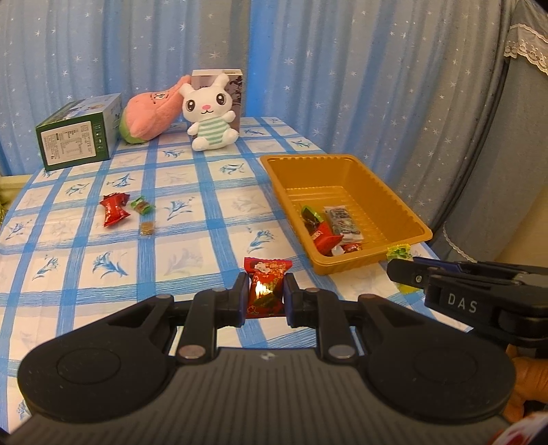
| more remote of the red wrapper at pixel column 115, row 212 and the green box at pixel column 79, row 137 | green box |
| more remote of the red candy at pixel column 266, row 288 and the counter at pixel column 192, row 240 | counter |
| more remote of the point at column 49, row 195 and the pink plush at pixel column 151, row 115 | pink plush at pixel column 151, row 115 |
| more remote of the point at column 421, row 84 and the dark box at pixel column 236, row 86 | point at column 421, row 84 |
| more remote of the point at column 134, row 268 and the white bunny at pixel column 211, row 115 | white bunny at pixel column 211, row 115 |
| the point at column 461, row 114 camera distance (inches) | 35 |
